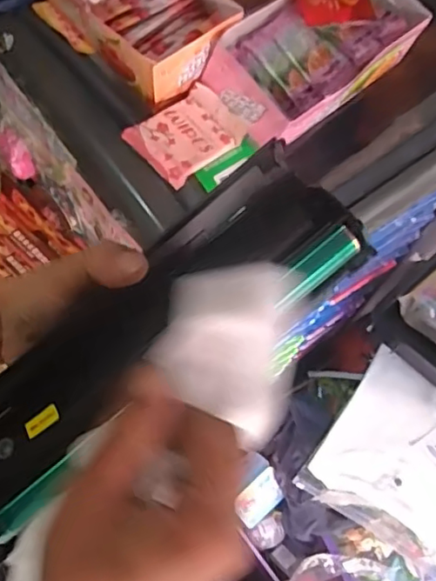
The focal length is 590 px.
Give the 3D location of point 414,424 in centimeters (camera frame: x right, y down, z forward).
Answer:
(28.2, 20.3, 91.4)

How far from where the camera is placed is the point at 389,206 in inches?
29.72

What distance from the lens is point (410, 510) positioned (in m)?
0.922

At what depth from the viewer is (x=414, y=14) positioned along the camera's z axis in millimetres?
731

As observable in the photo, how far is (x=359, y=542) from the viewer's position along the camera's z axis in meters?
1.060

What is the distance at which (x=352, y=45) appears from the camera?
706mm

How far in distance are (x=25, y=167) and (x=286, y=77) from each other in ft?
1.156

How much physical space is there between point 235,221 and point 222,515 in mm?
158

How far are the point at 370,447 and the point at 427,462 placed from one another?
7.9cm

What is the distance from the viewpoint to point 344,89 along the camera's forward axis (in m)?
0.683

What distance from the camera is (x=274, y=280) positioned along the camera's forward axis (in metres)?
0.263

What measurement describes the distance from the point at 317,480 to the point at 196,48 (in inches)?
26.02

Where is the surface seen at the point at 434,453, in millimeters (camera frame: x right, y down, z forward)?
(307, 242, 904)

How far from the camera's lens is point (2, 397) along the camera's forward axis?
31.0cm

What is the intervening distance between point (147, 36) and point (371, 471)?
68.9 cm

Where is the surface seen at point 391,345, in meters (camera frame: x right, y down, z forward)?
(0.254, 0.089, 0.943)

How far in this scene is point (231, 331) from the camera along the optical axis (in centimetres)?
25.5
